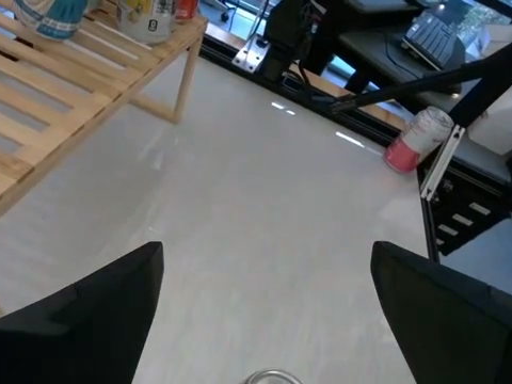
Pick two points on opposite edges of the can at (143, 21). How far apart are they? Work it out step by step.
Actual span: about 5.5 cm
Endpoints: (118, 21), (174, 21)
Span in the image = 174 - 118 = 56 px
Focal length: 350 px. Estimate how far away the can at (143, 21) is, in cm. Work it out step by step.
Depth = focal length * actual span / span in the image = 350 * 5.5 / 56 = 34.4 cm
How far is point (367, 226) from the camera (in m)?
0.551
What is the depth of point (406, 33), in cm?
99.6
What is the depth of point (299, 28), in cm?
61.9
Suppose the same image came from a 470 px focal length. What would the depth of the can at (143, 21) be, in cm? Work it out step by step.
Depth = focal length * actual span / span in the image = 470 * 5.5 / 56 = 46.2 cm
